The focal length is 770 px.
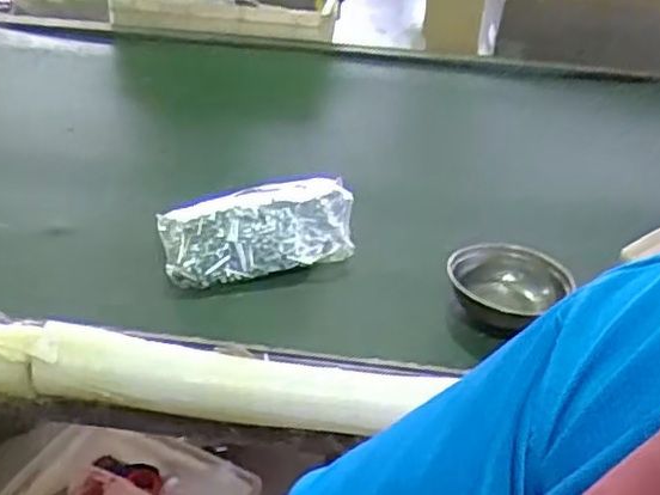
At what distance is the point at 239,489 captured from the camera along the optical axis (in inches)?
66.16

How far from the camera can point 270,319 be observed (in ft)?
3.515

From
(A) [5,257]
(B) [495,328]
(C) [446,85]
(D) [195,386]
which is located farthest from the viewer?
(C) [446,85]

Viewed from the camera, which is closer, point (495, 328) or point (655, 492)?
point (655, 492)

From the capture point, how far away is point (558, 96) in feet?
5.713

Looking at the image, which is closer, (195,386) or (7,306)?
(195,386)

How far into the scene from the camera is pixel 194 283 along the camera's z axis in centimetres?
101.4

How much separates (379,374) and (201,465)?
1037mm

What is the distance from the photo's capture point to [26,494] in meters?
1.705

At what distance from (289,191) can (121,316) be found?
0.359 m

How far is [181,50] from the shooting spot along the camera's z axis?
1.954m

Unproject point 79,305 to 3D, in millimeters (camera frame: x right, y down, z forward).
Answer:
(-410, 95, 1239)

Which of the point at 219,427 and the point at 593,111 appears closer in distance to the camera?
the point at 219,427

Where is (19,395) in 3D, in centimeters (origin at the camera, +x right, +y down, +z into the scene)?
(-36.0, 17.2, 87.5)

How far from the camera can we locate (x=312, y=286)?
1.071m

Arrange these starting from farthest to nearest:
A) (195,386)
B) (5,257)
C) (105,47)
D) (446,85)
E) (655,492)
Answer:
(105,47)
(446,85)
(5,257)
(195,386)
(655,492)

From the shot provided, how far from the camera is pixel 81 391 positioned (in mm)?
866

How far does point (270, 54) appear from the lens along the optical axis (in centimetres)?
190.7

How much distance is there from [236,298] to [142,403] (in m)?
0.228

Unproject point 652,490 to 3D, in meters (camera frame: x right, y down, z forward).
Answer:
(0.088, 0.066, 0.214)

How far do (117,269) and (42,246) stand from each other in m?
0.128

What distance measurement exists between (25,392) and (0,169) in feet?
1.952

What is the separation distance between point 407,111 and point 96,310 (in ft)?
2.585
